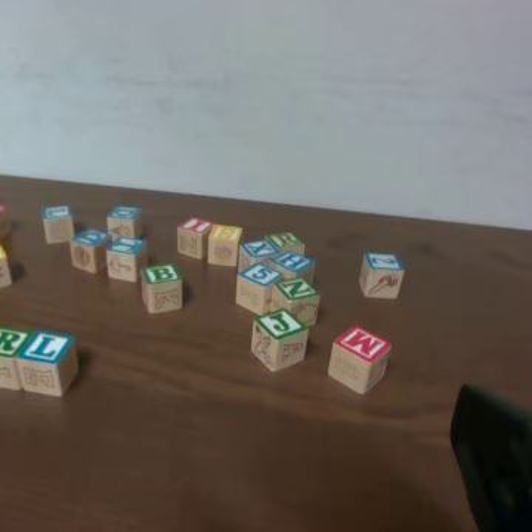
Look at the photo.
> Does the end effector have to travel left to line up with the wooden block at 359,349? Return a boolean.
False
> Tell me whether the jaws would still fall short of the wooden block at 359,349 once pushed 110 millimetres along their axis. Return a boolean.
True
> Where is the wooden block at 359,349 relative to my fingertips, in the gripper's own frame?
112 millimetres right, then 120 millimetres down, then 205 millimetres forward
